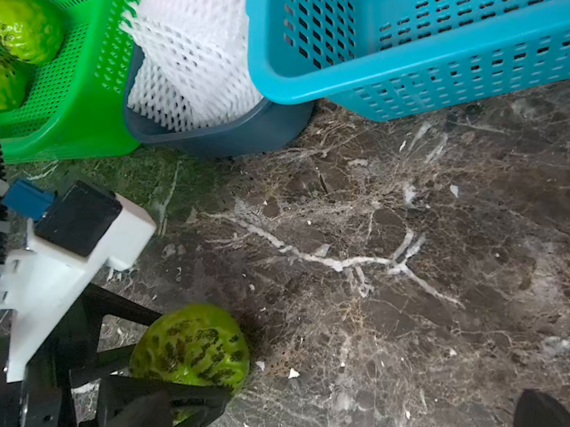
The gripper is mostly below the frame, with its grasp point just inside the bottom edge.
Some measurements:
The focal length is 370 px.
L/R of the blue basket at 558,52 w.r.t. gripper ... Right
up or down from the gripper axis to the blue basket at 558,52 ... Up
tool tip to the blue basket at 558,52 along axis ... 6 in
